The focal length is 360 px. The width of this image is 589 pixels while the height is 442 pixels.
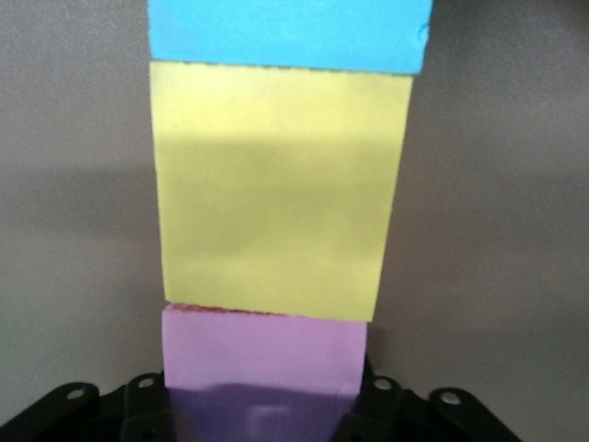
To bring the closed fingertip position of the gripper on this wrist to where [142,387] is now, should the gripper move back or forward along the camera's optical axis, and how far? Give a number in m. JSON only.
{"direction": "back", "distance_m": 0.053}

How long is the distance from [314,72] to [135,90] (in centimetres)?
9.4

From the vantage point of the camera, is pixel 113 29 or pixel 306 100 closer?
pixel 306 100

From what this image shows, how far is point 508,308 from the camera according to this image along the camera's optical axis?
0.502 feet

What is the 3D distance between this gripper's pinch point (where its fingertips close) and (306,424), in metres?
0.058

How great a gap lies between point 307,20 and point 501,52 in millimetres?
89

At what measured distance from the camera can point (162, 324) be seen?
10.5 cm

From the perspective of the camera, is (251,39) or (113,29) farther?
(113,29)

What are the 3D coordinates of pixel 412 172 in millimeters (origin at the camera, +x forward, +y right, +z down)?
(141, 46, -21)

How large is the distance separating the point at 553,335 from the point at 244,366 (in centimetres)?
13.7

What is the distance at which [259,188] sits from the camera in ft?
0.296

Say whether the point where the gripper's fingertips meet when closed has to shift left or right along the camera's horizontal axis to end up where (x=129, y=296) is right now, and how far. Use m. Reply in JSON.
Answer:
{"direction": "left", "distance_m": 0.070}

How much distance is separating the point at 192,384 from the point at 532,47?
0.160 metres

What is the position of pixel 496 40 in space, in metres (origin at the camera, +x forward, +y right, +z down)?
(0.125, 0.071, -0.065)

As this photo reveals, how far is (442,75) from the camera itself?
0.130m

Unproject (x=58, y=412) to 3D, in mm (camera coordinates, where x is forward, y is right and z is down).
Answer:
(97, -65, 51)

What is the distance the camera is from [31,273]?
172 millimetres

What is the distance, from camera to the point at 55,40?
5.48 inches

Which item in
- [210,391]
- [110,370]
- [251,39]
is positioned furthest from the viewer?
[110,370]

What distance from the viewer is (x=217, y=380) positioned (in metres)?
0.106

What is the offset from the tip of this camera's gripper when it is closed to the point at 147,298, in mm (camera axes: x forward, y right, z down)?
(5, -61, -27)

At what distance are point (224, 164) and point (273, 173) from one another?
1.3 cm

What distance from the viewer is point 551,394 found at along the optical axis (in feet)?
0.532

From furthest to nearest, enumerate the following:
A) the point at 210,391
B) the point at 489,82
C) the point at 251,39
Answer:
the point at 489,82 → the point at 210,391 → the point at 251,39

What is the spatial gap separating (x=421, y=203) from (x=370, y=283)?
0.060m

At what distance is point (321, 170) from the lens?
8.8cm

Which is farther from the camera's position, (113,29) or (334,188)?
(113,29)
